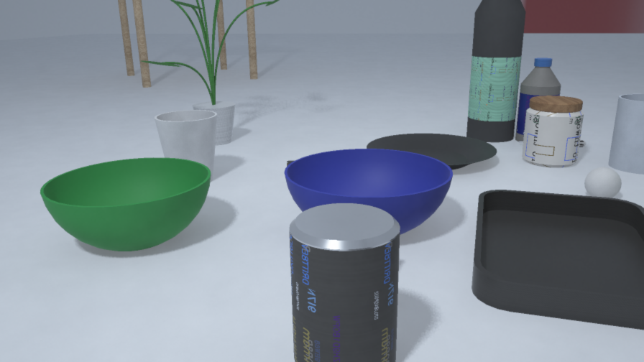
Camera-to-bowl at (x=371, y=182) range? Answer in a sentence.
=> In camera coordinates, the bowl at (x=371, y=182) has a depth of 69.4 centimeters.
Figure out whether pixel (x=568, y=189) or the tray at (x=560, y=256) is nearer the camera. Answer in a sentence.
=> Measured from the camera, the closer of the tray at (x=560, y=256) and pixel (x=568, y=189) is the tray at (x=560, y=256).
whats closer to the camera the can at (x=344, y=284) or the jar at (x=553, y=131)
Answer in a sentence.
=> Checking the can at (x=344, y=284) against the jar at (x=553, y=131), the one with less depth is the can.
How far back from the lens is pixel (x=371, y=123)? Tell me briefly.
=> The z-distance from the camera to pixel (x=371, y=123) is 117.9 centimeters.
